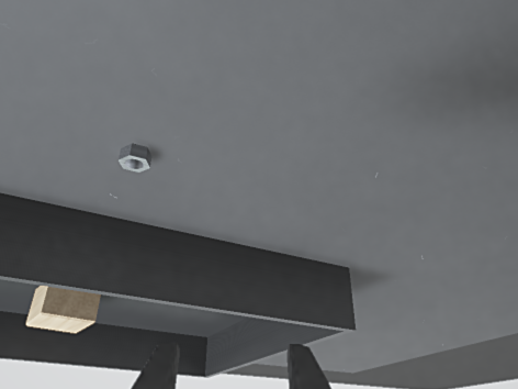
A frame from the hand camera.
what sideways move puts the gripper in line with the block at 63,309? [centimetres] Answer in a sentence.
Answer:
The lateral offset of the block at 63,309 from the gripper fingertips is 14 centimetres left.
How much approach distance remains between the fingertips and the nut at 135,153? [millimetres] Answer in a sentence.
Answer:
Along the gripper's pointing direction, the nut at 135,153 lies ahead of the fingertips by 103 millimetres.
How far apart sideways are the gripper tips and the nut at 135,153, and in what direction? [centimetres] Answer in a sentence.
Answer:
I need to move sideways to line up with the nut at 135,153, and the move is 5 centimetres left.
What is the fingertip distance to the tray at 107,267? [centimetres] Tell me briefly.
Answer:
The tray at 107,267 lies roughly 16 centimetres from the fingertips.
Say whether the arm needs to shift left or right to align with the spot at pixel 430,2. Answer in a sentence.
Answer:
With respect to the fingers, the spot at pixel 430,2 is located on the right.
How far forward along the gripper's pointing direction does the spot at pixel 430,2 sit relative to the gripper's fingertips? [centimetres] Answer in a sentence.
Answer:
The forward distance from the fingertips along the approach axis to the spot at pixel 430,2 is 8 centimetres.
